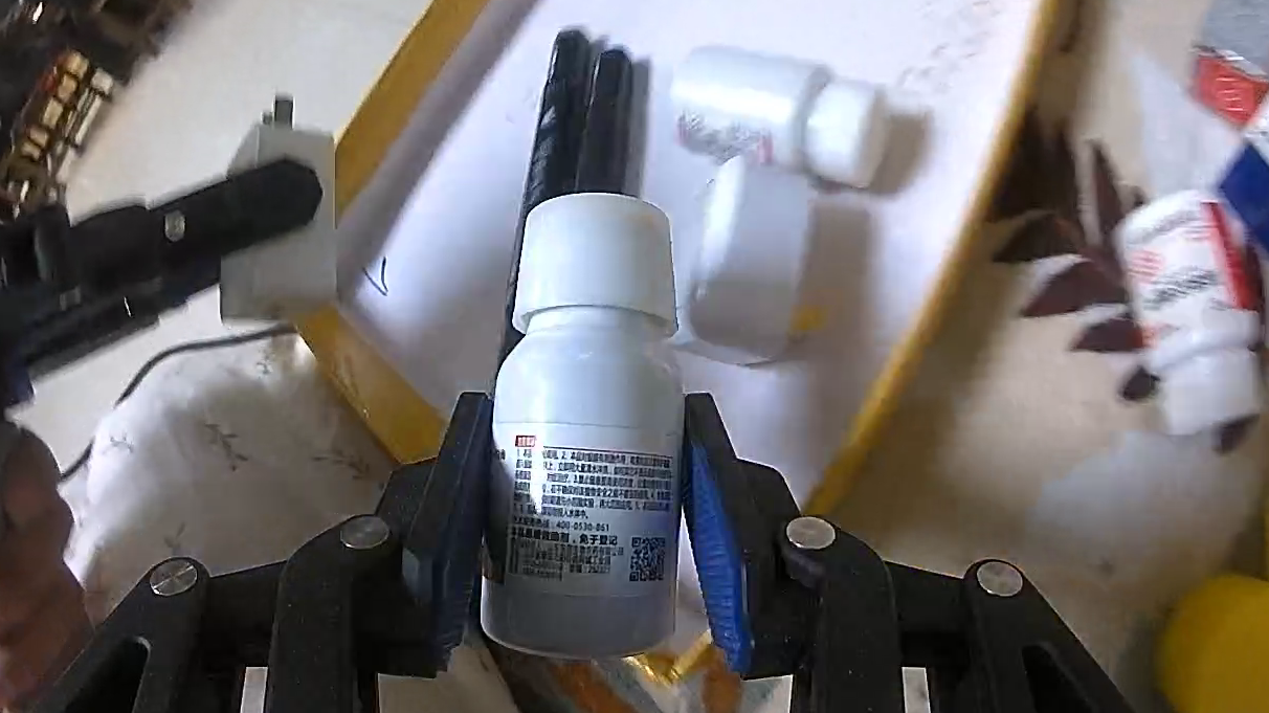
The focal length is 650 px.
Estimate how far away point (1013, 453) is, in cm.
13.4
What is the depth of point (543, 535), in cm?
9.4
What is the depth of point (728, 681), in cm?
15.0
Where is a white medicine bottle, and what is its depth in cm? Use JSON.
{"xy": [586, 462], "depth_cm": 9.6}
